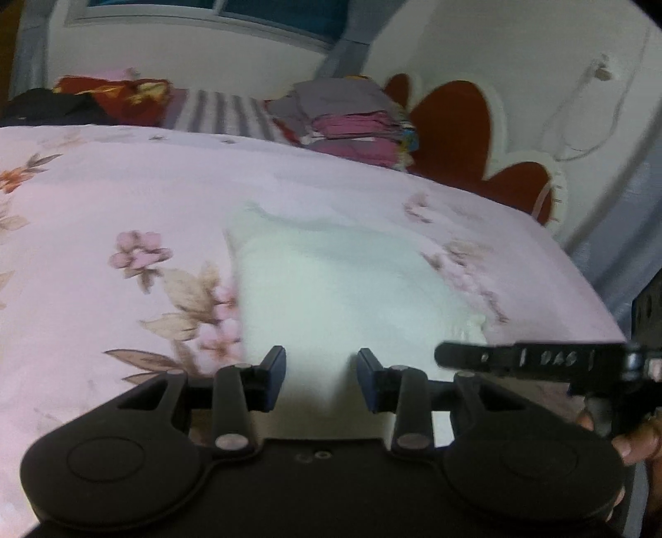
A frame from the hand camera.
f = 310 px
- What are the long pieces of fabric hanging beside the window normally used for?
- Covering the window
- Tell me how far into the scene the pink floral bedsheet at (103, 198) sits, measured from the camera.
- 22.7 centimeters
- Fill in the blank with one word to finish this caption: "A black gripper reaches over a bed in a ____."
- bedroom
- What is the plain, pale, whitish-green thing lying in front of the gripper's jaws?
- It is a folded piece of cloth.
